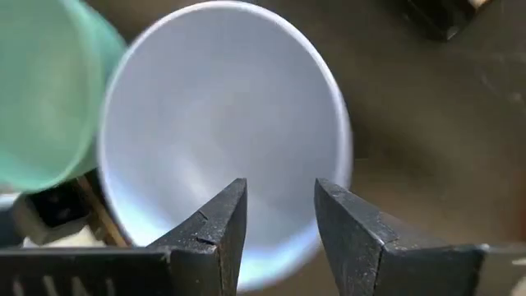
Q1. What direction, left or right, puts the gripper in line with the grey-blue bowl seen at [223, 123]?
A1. left

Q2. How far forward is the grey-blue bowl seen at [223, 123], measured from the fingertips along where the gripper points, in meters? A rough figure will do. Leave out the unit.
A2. 0.10

